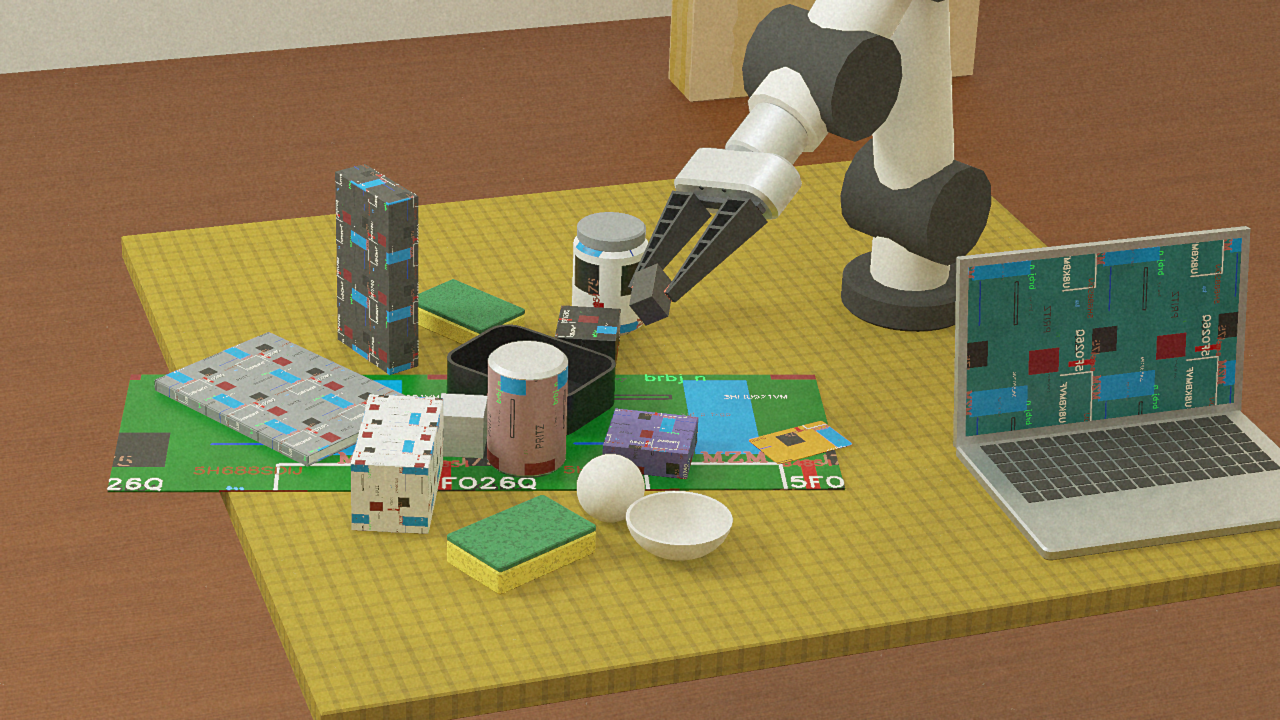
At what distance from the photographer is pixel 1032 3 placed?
583.1 centimetres

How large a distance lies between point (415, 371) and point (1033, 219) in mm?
2242

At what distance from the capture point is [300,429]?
2659 millimetres

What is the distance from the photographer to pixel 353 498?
8.206 feet

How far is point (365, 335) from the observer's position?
2806 millimetres

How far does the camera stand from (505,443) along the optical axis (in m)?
2.597

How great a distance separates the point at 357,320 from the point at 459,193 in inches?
80.94

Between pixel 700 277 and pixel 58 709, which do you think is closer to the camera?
pixel 700 277

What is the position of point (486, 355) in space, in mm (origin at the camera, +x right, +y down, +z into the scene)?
(-153, -4, 2797)

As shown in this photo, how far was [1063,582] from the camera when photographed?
2484 mm

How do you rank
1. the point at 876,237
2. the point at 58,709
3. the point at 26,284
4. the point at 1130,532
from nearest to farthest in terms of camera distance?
the point at 1130,532 < the point at 876,237 < the point at 58,709 < the point at 26,284

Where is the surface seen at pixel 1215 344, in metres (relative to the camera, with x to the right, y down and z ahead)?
(0.562, -0.015, 2.734)

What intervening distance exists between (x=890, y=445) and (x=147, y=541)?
1.416 meters

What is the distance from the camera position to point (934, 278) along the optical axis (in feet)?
9.614

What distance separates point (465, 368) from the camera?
2715mm

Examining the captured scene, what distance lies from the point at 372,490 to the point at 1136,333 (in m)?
0.760

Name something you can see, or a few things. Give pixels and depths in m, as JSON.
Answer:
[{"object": "block", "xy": [464, 425], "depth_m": 2.628}]

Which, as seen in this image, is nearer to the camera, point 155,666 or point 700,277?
point 700,277
